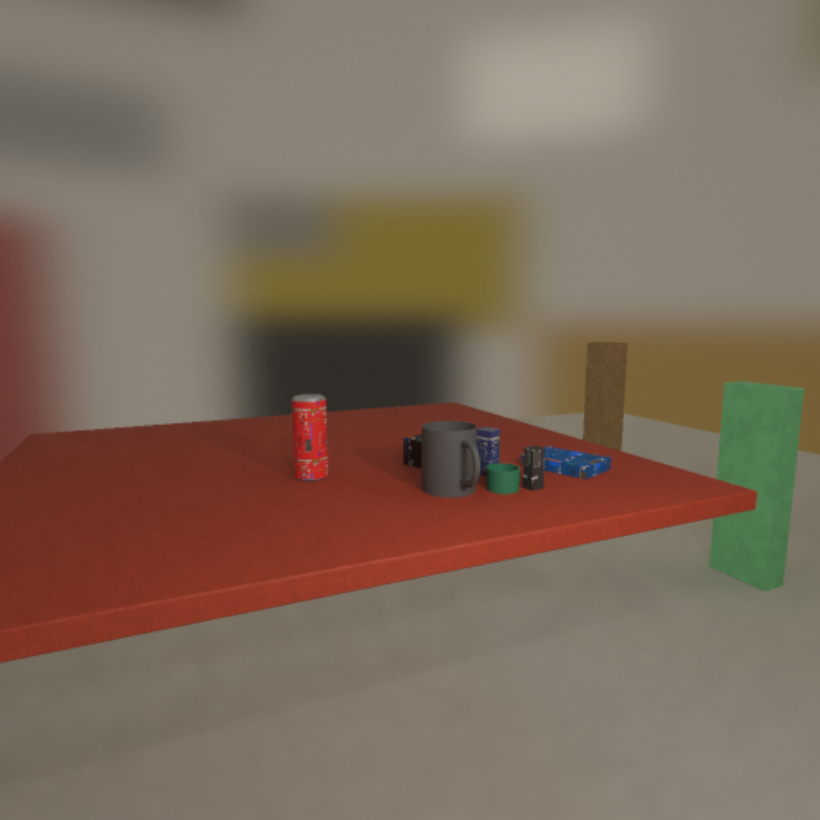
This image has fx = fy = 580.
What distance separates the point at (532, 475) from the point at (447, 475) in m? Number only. 0.13
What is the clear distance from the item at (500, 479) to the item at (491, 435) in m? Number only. 0.04
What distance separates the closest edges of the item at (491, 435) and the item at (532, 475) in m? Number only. 0.07
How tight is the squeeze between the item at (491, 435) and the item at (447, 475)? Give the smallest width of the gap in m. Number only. 0.05
